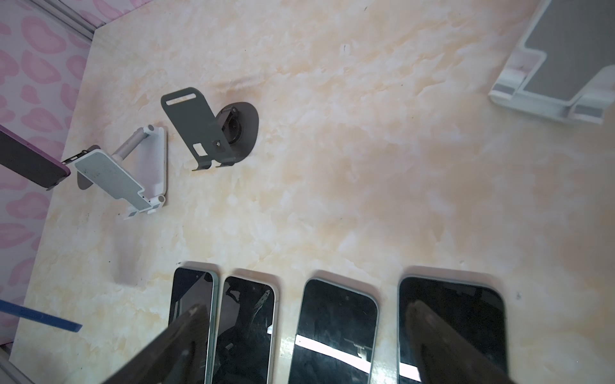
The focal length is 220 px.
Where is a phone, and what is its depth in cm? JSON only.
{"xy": [338, 315], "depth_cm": 19.5}
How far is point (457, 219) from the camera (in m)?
0.181
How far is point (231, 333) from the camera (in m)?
0.236
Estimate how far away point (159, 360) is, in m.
0.065
